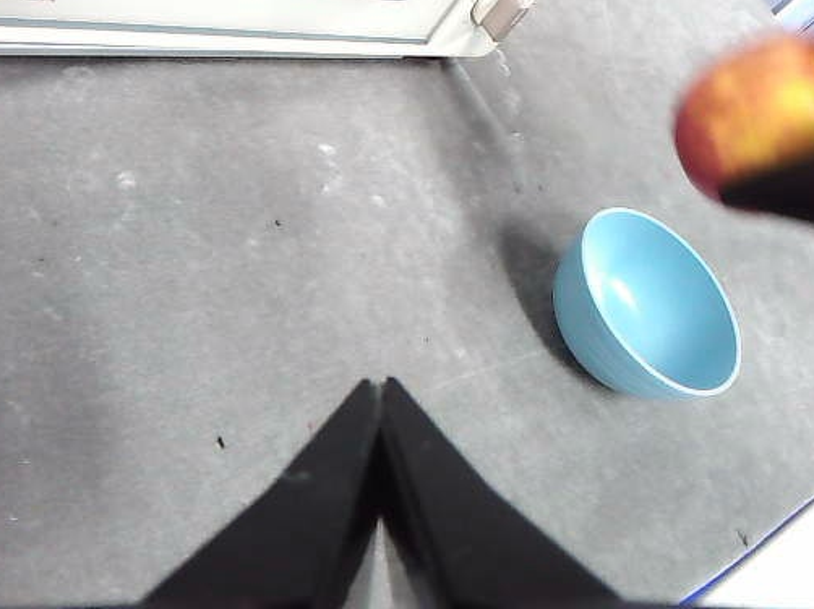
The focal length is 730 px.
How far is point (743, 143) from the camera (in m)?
0.211
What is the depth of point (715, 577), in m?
0.415
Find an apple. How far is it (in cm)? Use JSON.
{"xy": [777, 123], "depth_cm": 20.6}
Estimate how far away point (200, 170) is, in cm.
39.0
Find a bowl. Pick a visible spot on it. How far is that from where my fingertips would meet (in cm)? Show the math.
Where the fingertips would meet: pixel (385, 397), depth ~ 12.3 cm
Bowl: pixel (647, 305), depth ~ 48.9 cm
Forward = object depth - fingertip depth = 48.9 - 12.3 = 36.6 cm
Right of the fingertips ~ 17.6 cm
Down from the fingertips ~ 2.6 cm
Straight-line distance = sqrt(forward**2 + right**2 + down**2) = sqrt(36.6**2 + 17.6**2 + 2.6**2) = 40.7 cm
